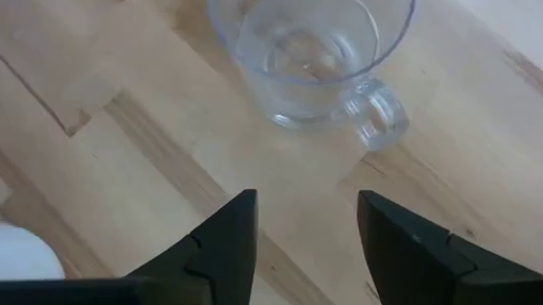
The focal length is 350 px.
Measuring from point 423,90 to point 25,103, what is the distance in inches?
9.23

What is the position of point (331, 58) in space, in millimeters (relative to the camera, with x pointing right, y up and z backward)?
(35, 55, -202)

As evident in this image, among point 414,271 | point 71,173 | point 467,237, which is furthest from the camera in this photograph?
point 71,173

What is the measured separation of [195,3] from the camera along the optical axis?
0.696 ft

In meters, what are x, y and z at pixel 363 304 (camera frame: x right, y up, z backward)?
(0.048, -0.080, -0.182)

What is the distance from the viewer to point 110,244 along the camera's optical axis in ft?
0.641

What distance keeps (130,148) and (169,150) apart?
0.023 metres

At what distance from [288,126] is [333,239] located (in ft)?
0.220

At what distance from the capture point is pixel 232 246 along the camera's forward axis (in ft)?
0.228

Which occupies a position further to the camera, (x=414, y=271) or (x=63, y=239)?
(x=63, y=239)

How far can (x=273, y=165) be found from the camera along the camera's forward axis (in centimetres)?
19.6

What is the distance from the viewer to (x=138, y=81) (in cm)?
20.8

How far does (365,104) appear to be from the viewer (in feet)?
0.646

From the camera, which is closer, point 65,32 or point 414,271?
point 414,271

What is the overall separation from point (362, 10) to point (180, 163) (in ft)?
0.459

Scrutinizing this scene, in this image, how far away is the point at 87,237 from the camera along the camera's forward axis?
197 mm

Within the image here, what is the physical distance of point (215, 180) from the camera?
19.7 cm

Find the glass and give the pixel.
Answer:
(311, 34)
